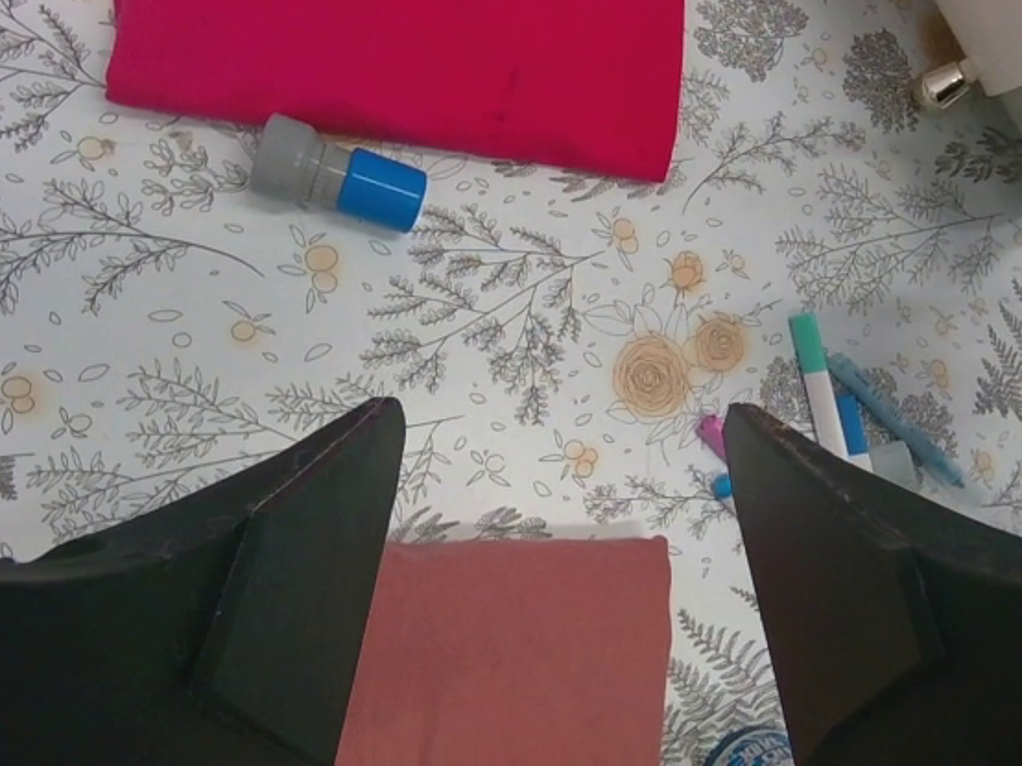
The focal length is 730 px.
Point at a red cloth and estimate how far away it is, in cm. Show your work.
Position in the image: (499, 17)
Edges: (116, 19), (682, 30)
Span in the image = sqrt((682 - 116)^2 + (30 - 19)^2) = 566 px
True span: about 24.2 cm
Depth = focal length * true span / span in the image = 730 * 24.2 / 566 = 31.2 cm
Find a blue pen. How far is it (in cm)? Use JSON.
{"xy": [843, 368], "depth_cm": 37.8}
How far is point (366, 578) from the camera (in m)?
0.13
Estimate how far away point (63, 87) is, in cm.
27.5
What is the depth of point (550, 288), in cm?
33.2
